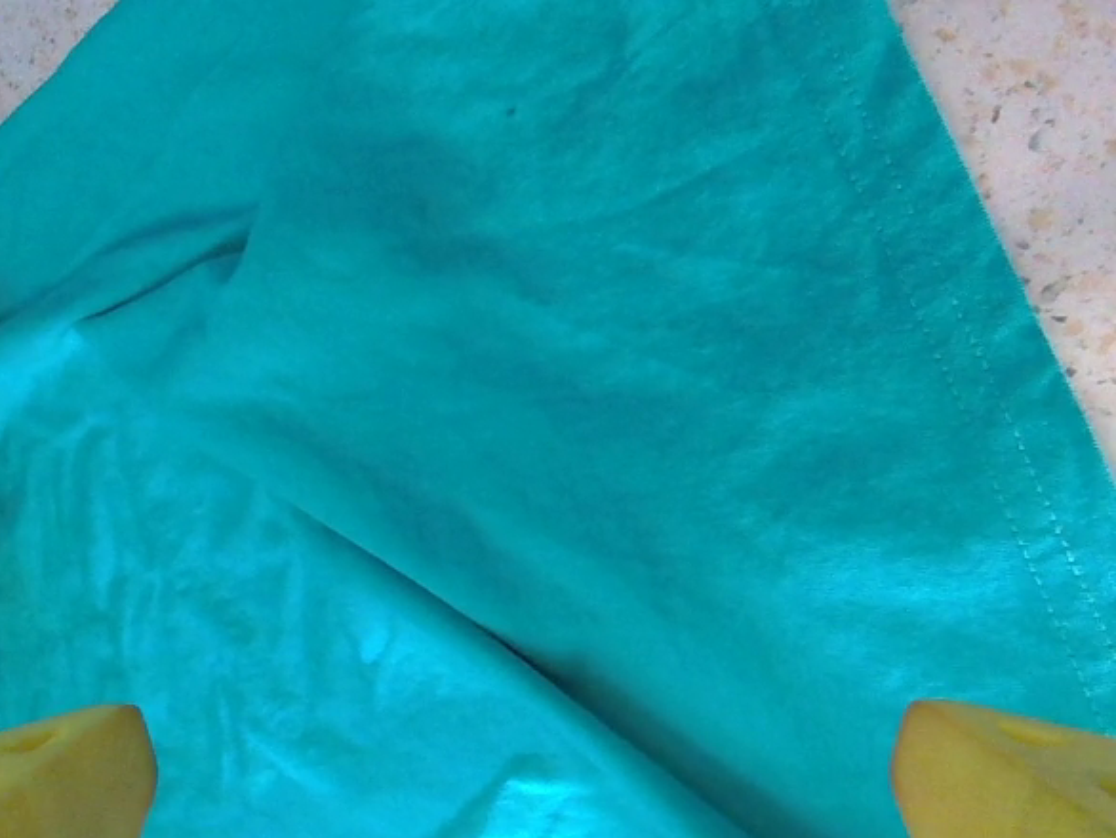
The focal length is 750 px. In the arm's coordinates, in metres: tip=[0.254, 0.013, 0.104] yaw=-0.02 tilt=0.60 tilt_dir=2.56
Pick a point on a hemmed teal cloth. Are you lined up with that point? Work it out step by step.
Hemmed teal cloth: at (526, 414)
Where the gripper would land if it went straight down: (719, 560)
Gap right in the picture ≈ -0.050 m
Gap up in the picture ≈ 0.032 m
Picture right, in the arm's axes = (cos(yaw), sin(yaw)) = (cos(-0.02), sin(-0.02)) = (1.000, -0.020)
Picture up, in the arm's axes = (-sin(yaw), cos(yaw)) = (0.020, 1.000)
Move = gap right × picture right + gap up × picture up = -0.050 × (1.000, -0.020) + 0.032 × (0.020, 1.000) = (-0.049, 0.033) m
Target = tip + move = (0.254, 0.013) + (-0.049, 0.033) = (0.205, 0.046) m
Distance to move = √((-0.049)² + 0.033²) = 0.059 m
Lined up (within 0.02 m)? 0.059 ≥ 0.02, so no
